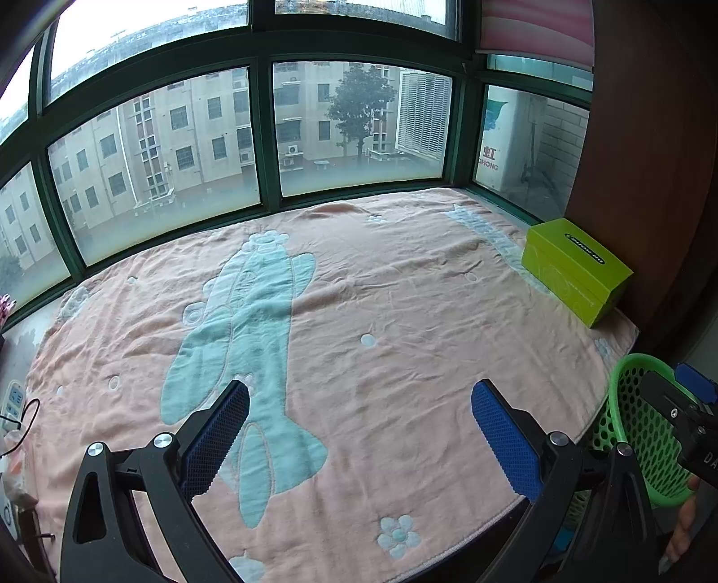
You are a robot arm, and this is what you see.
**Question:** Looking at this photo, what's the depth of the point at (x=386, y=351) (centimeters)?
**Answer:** Close to 34.4 centimeters.

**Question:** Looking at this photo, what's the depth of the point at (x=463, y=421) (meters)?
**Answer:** Roughly 0.267 meters from the viewpoint.

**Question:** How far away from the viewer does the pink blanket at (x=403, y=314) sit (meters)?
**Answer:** The depth is 0.393 meters.

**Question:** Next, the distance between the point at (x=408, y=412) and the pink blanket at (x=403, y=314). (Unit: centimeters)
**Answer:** I get 15.4 centimeters.

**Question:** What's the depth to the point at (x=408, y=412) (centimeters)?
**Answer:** 28.0 centimeters.

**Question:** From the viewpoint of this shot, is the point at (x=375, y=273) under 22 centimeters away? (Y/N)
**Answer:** N.

